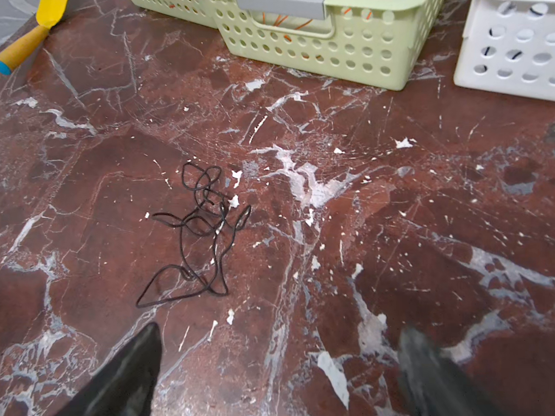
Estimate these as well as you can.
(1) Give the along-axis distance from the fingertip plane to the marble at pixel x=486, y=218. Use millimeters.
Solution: Around 90 mm.
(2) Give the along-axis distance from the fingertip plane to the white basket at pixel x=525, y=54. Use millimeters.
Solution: Around 134 mm.
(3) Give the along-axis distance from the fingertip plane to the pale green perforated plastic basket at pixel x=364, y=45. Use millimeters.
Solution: Around 176 mm.
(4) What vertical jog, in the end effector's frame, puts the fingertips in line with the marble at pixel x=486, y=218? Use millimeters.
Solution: Down: 21 mm.
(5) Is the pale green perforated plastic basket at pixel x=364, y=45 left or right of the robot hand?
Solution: Right.
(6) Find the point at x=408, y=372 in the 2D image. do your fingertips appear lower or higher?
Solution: Higher.
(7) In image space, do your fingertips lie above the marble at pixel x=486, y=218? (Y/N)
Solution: N.
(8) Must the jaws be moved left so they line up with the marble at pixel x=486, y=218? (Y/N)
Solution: N.
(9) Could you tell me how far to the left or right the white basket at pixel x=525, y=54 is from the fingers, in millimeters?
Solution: Right: 164 mm.
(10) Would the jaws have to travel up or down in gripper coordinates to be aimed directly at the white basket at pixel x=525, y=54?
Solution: Up.
